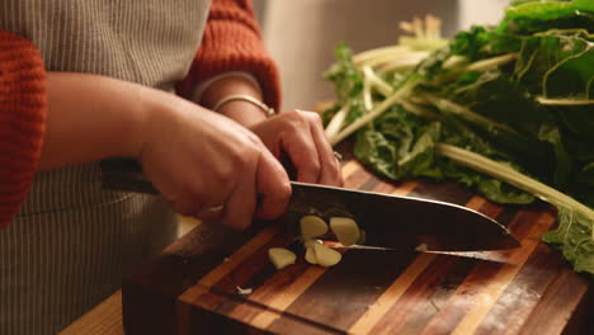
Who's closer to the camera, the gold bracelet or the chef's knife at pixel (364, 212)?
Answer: chef's knife
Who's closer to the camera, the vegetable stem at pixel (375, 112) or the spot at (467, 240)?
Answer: spot at (467, 240)
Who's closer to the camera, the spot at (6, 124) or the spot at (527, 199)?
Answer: spot at (6, 124)
